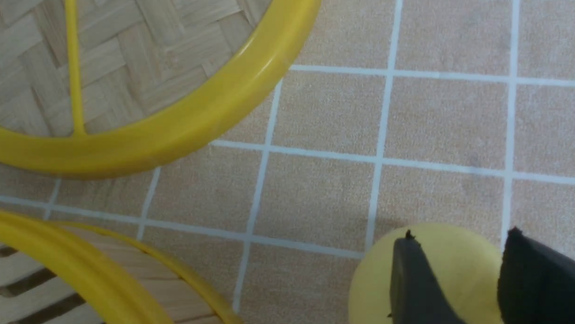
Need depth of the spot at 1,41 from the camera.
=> The camera is separated from the spot at 1,41 by 197 mm.
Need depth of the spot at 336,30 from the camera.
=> The camera is separated from the spot at 336,30 by 184 mm.
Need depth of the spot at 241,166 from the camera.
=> The camera is separated from the spot at 241,166 by 179 mm.
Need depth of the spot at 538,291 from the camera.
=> The camera is separated from the spot at 538,291 by 88 mm.
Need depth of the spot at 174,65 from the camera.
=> The camera is separated from the spot at 174,65 by 174 mm.
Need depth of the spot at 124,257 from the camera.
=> The camera is separated from the spot at 124,257 by 137 mm.
